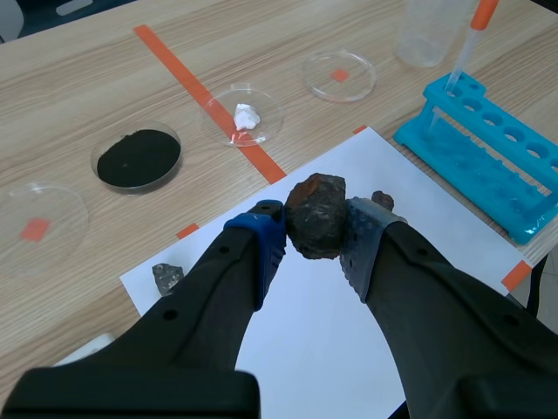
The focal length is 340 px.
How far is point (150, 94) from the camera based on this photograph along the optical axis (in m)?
0.398

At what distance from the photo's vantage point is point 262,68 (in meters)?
0.430

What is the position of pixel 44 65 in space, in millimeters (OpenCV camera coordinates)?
(-294, -185, 419)

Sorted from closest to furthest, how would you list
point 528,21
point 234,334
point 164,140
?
point 234,334 → point 164,140 → point 528,21

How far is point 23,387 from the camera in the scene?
5.1cm

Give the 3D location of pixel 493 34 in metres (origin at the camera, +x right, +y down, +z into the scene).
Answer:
(0.303, -0.261, 0.487)

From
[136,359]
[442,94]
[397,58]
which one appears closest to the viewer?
[136,359]

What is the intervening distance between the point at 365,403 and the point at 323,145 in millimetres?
244

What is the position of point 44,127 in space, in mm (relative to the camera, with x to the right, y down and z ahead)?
(-257, -95, 367)

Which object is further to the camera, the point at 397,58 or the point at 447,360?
the point at 397,58

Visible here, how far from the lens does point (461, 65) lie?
285mm

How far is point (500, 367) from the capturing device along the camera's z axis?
69 mm

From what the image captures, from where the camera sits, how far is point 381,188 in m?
0.340

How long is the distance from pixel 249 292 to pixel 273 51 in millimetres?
412

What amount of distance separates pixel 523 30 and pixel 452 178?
336 millimetres

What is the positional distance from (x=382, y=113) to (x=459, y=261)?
0.623 feet

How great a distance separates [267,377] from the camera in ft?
0.818

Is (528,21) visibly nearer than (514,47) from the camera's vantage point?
No

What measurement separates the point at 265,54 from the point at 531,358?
45.3 cm

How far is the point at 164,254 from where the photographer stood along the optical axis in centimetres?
29.6

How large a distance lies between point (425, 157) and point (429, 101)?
0.056 m

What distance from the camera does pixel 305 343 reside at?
0.263 metres

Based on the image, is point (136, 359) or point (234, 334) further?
point (234, 334)
